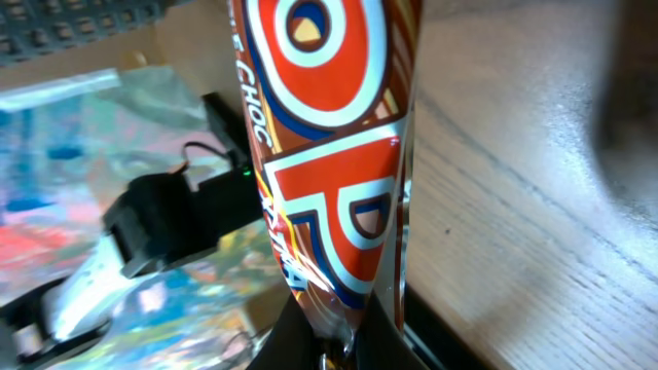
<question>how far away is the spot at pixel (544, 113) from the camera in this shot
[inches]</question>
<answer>It's 4.6 in away.</answer>
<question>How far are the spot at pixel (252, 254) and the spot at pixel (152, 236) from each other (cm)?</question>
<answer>I get 109.5 cm.</answer>
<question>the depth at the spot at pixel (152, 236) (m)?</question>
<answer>I'd say 0.299 m.</answer>
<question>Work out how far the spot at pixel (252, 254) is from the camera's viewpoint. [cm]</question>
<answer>Somewhere near 135.8 cm.</answer>
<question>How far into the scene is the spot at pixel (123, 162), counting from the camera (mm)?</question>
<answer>I'd estimate 841 mm.</answer>
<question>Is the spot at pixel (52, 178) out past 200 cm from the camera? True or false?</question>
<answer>False</answer>
